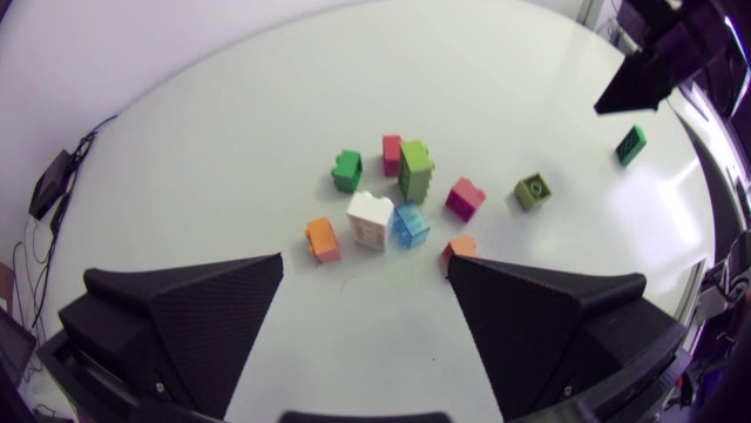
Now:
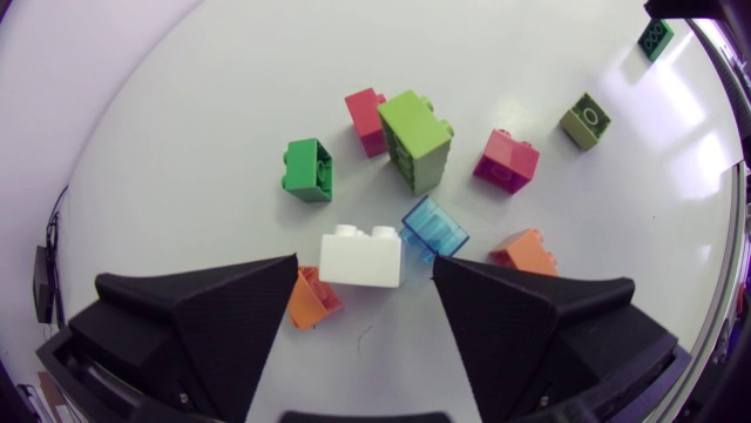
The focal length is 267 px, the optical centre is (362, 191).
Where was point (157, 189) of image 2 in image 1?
[224, 150]
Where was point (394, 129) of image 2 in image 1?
[405, 157]
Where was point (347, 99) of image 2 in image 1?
[384, 137]
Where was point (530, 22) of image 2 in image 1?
[522, 121]
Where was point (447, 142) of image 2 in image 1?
[429, 170]
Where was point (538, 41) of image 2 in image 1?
[521, 135]
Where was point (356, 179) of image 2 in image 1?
[373, 186]
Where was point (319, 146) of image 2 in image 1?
[359, 159]
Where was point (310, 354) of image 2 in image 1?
[307, 285]
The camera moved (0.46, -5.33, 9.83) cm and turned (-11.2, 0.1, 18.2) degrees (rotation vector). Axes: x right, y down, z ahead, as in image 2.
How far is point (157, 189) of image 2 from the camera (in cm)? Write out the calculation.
Same point in image 1: (224, 150)
Lens distortion: too large to triangulate
Estimated depth ≈ 21.6 cm
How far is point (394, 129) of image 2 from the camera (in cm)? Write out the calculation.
Same point in image 1: (405, 157)
Lens distortion: small
Without the rotation = (405, 157) rotated by (11.2, -0.1, -18.2) degrees = (385, 90)
Shift in y = 90 − 129 = -39 px
Pixels from centre = 90 − 191 = -101 px
Depth = (focal length × move down − pixels from centre × move ahead) ÷ shift = (267 × (-5.33) − (-101) × 9.83) ÷ (-39) = (-1423.11 − (-992.83)) ÷ (-39) = -430.28 ÷ (-39) = 11.0 cm
